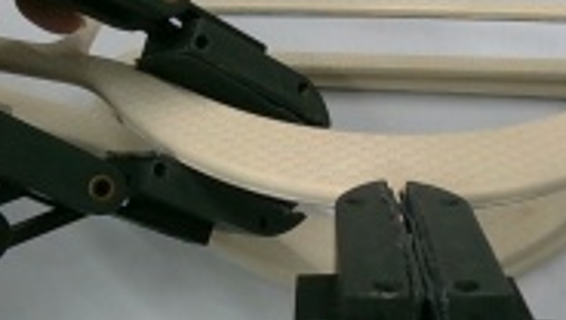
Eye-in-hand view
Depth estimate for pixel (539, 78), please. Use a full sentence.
The z-distance from the camera to pixel (539, 78) is 187 millimeters.
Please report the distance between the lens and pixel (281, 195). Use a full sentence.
The estimated depth of pixel (281, 195) from the camera is 107 millimeters.
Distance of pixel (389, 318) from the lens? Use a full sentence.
Looking through the camera, pixel (389, 318) is about 72 millimeters away.
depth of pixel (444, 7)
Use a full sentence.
The image puts pixel (444, 7) at a depth of 200 millimeters.
